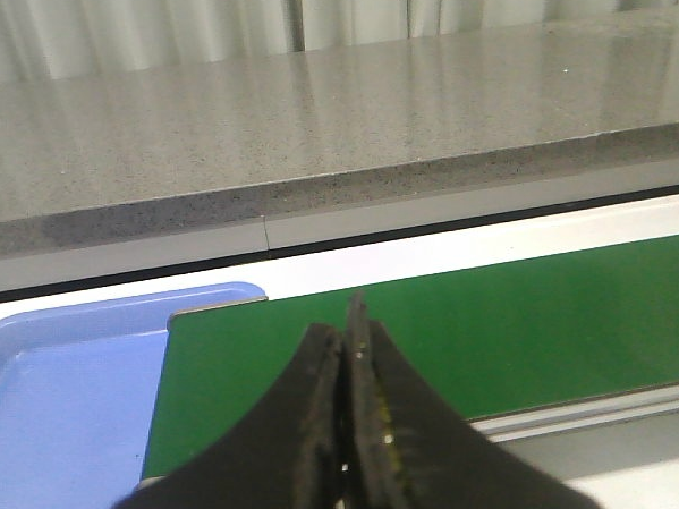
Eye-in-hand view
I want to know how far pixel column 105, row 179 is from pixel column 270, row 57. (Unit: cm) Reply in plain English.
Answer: The real-world distance between pixel column 105, row 179 and pixel column 270, row 57 is approximately 60.7 cm.
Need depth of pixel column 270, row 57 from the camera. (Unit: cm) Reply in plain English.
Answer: Pixel column 270, row 57 lies at roughly 113.2 cm from the camera.
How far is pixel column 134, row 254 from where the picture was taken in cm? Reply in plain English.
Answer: The camera sees pixel column 134, row 254 at a depth of 61.2 cm.
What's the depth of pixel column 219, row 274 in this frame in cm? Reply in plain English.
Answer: The camera depth at pixel column 219, row 274 is 61.7 cm.
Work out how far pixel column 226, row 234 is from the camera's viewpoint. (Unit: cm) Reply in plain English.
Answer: Pixel column 226, row 234 is at a depth of 61.4 cm.
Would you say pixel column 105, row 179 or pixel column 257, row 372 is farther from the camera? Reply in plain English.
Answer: Between pixel column 105, row 179 and pixel column 257, row 372, the object deeper in the scene is pixel column 105, row 179.
